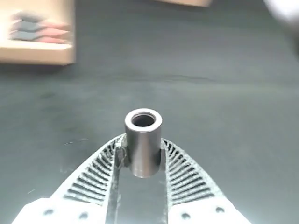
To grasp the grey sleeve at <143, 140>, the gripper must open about two centimetres.
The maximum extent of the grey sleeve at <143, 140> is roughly four centimetres.
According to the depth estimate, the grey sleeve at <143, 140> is eleven centimetres from the camera.
